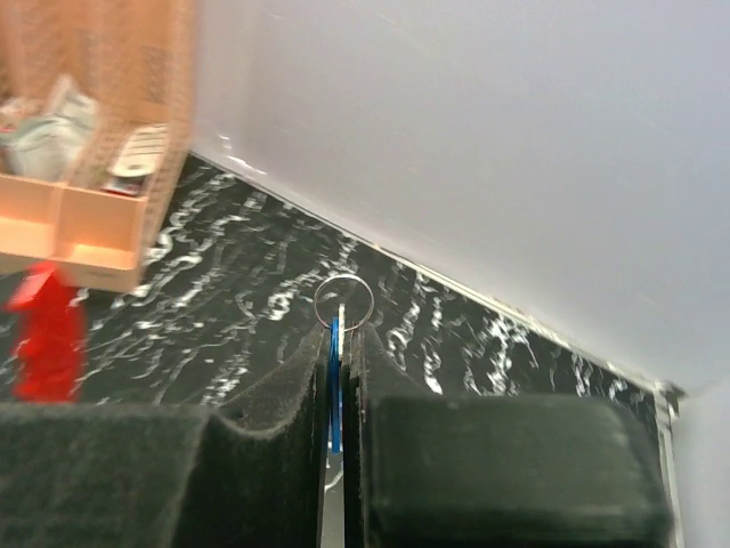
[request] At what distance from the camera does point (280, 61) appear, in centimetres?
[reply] Around 59.7 cm.
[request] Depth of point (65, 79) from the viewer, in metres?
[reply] Roughly 0.607 m from the viewpoint.
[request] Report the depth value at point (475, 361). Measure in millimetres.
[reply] The depth is 600 mm.
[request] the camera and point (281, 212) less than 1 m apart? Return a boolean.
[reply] True
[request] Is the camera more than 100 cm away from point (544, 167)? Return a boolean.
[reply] False
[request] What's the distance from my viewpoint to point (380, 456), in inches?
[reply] It's 1.4 in away.
